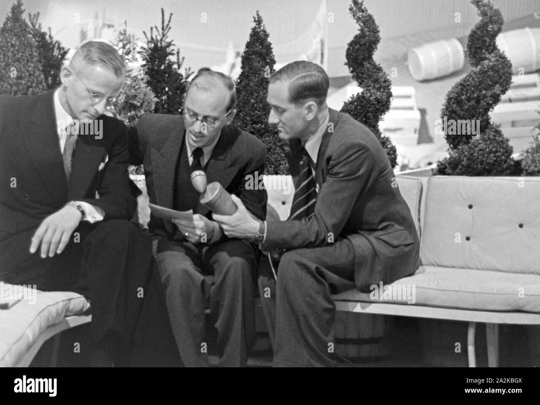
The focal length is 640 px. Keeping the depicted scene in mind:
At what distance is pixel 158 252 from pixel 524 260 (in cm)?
198

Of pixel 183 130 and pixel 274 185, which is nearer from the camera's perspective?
pixel 183 130

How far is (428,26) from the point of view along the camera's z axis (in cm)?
563

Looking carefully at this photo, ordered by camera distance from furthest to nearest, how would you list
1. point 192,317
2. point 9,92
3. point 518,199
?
point 9,92
point 518,199
point 192,317

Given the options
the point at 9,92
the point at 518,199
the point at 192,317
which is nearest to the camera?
the point at 192,317

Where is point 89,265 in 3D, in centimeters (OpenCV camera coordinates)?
(-79, 28, 282)

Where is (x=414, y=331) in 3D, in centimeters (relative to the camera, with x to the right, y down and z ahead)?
(85, 76, 379)

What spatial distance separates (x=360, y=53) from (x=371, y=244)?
248cm

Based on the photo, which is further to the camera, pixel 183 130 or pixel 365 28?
pixel 365 28

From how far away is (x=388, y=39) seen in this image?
5675 mm

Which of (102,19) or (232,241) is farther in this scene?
(102,19)

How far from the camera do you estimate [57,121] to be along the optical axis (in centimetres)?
301

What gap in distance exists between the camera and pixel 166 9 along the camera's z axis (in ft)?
18.2

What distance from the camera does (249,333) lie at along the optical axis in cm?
299

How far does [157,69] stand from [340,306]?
8.61 feet

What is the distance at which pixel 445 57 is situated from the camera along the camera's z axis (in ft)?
18.4

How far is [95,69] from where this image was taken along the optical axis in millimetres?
2900

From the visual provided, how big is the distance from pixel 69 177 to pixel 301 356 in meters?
1.36

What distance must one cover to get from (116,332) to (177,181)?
88 centimetres

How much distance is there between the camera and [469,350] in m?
3.13

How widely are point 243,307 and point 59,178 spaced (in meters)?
1.04

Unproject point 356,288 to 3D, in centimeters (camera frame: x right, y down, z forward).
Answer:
(42, 42, 313)

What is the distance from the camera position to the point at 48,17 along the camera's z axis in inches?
213
